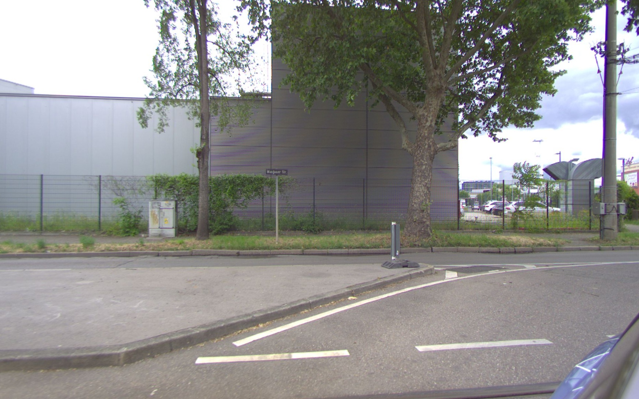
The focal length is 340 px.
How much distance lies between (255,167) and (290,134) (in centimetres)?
272

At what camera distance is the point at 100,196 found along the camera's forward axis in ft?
61.2

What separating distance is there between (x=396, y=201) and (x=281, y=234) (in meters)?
8.63

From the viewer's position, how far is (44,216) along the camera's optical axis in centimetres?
1742

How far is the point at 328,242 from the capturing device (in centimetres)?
1239

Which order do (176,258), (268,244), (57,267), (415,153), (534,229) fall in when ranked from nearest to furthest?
(57,267), (176,258), (268,244), (415,153), (534,229)

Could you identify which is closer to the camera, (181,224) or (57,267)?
(57,267)

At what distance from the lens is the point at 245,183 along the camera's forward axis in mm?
16061

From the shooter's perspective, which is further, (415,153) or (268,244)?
(415,153)

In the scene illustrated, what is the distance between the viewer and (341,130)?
777 inches

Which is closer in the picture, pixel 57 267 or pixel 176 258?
pixel 57 267

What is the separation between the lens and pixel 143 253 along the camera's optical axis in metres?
11.2

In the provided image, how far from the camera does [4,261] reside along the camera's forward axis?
9.73 metres

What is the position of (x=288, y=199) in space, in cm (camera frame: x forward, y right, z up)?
(1936, -178, -1)

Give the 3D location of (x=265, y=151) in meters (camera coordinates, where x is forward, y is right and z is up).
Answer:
(19.22, -3.04, 2.64)

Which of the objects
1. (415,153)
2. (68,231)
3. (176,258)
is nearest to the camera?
(176,258)

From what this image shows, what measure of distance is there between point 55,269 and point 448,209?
62.0 ft

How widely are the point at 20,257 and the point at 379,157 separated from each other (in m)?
16.6

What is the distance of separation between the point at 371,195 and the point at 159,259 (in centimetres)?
1285

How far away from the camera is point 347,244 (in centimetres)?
1233

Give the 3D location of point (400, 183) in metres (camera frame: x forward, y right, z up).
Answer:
(20.11, 4.78, 0.92)

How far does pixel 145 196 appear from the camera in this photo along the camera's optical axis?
62.1 ft

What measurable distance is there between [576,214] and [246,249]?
2122cm
